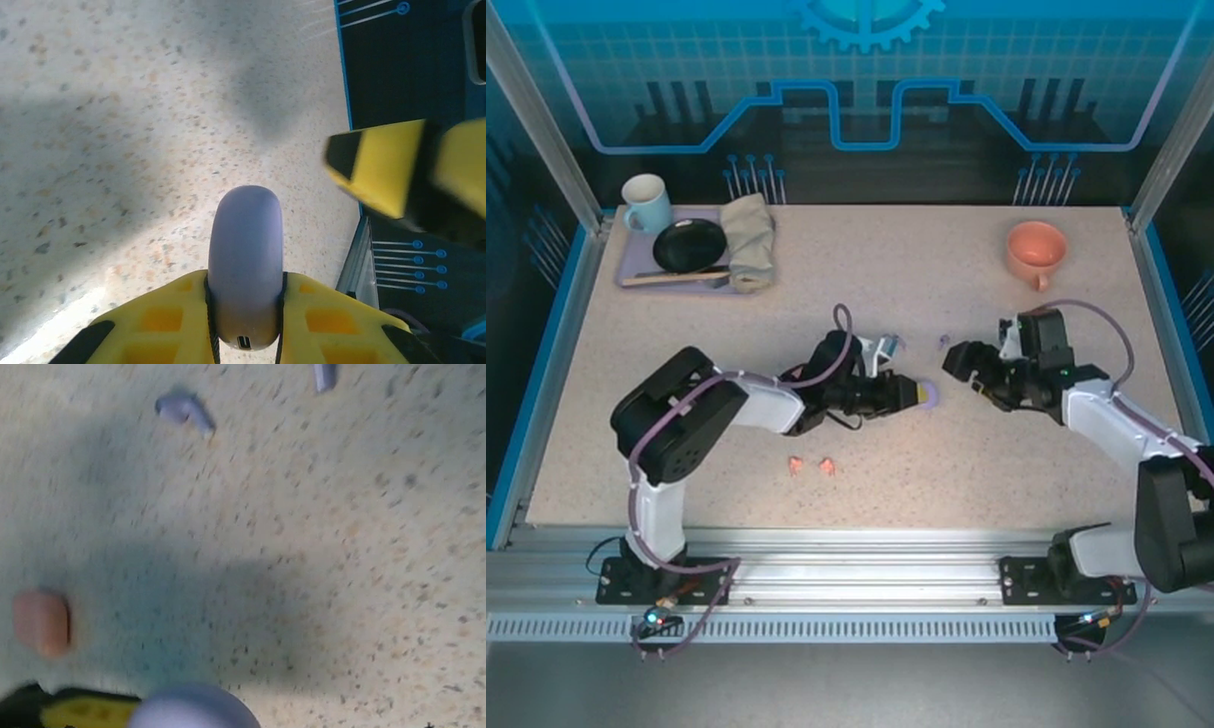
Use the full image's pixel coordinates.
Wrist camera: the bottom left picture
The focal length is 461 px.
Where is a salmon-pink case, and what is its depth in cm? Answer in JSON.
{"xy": [41, 621], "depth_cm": 30.9}
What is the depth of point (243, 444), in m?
0.198
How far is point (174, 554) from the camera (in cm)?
23.6
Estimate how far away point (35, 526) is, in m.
0.346
